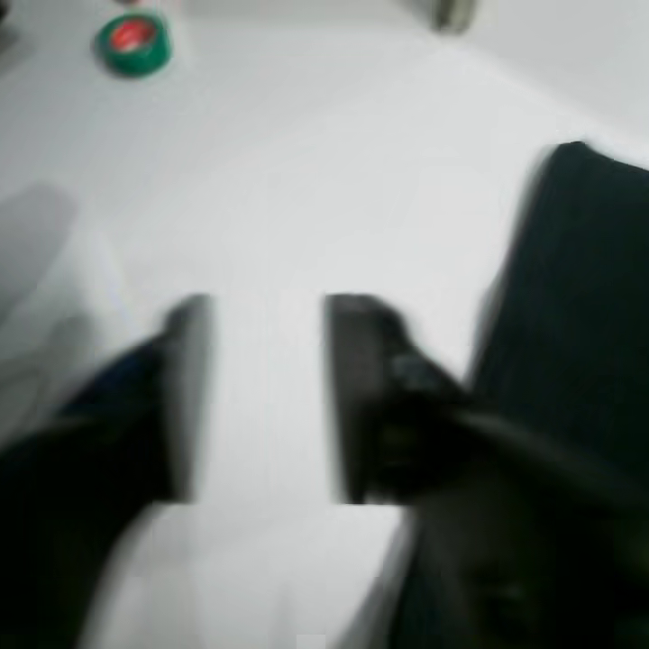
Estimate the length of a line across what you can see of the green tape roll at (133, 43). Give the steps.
Physical size ≈ 5.8 cm
Opposite edges: (103, 61), (166, 29)
Apparent size = √((166 - 103)² + (61 - 29)²) = 71 px
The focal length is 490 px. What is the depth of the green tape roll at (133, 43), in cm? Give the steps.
Distance from the camera = focal length × physical size / apparent size = 490 × 5.8 / 71 = 40.0 cm
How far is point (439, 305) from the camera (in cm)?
27.7
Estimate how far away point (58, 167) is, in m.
0.373
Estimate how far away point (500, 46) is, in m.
0.363
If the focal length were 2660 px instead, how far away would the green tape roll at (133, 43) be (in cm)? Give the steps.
Distance from the camera = focal length × physical size / apparent size = 2660 × 5.8 / 71 = 217.3 cm
